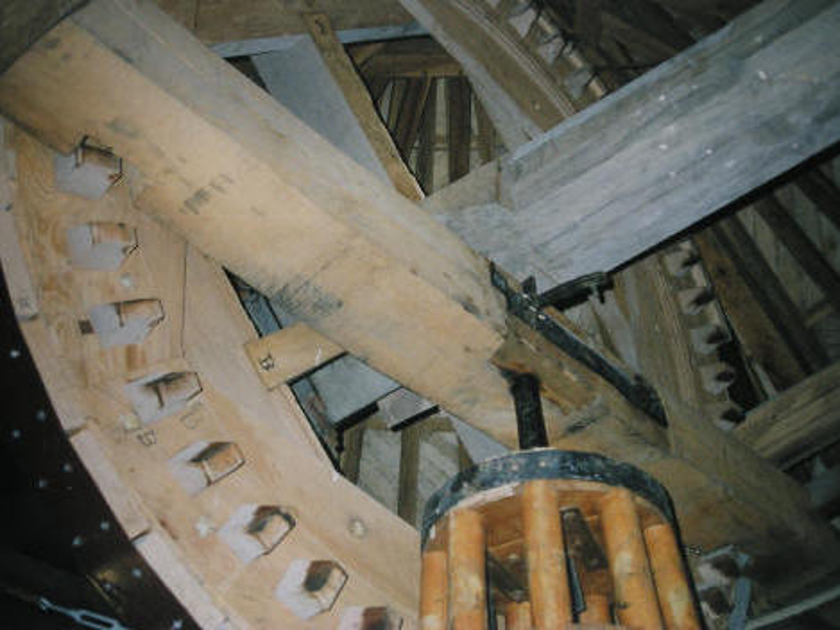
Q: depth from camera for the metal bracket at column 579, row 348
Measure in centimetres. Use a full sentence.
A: The distance between the lens and the metal bracket at column 579, row 348 is 216.1 cm.
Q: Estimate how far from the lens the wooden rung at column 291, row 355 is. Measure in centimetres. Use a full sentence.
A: The wooden rung at column 291, row 355 has a depth from the camera of 219.7 cm.
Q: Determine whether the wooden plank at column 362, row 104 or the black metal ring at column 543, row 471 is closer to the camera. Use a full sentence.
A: Between the wooden plank at column 362, row 104 and the black metal ring at column 543, row 471, the one more in the foreground is the black metal ring.
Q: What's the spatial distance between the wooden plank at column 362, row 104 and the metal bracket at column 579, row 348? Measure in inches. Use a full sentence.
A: Measured point to point, the wooden plank at column 362, row 104 and the metal bracket at column 579, row 348 are 42.5 in apart.
